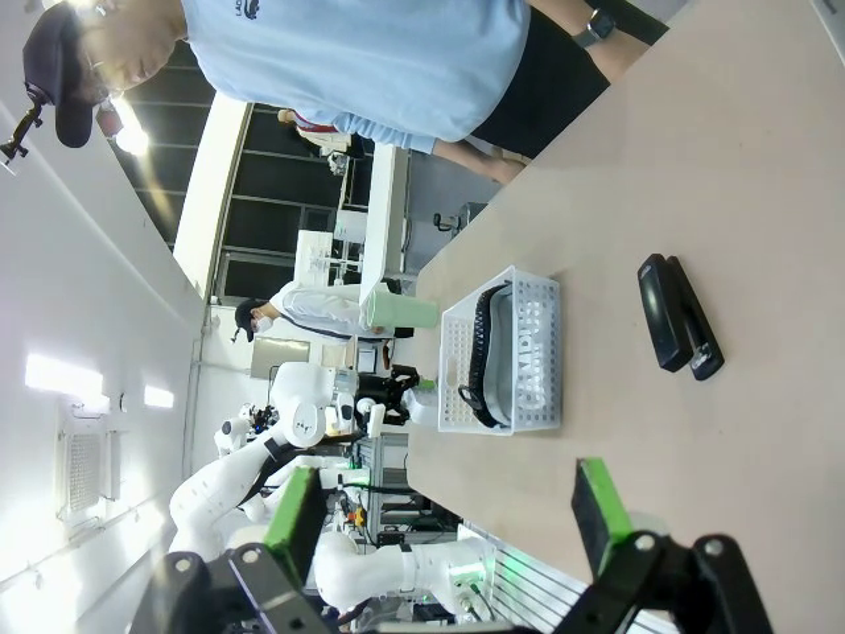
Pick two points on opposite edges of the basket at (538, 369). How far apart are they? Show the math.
Actual size ~ 21.2 cm
Edges: (500, 275), (500, 435)
Apparent size = 435 - 275 = 160 px
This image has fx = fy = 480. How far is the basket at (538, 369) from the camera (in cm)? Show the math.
Depth = focal length * actual size / apparent size = 480 * 21.2 / 160 = 63.6 cm
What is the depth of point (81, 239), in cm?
221.3
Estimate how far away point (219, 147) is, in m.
4.484
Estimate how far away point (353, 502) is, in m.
2.384
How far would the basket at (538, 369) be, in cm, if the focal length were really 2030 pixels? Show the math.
Depth = focal length * actual size / apparent size = 2030 * 21.2 / 160 = 269.0 cm
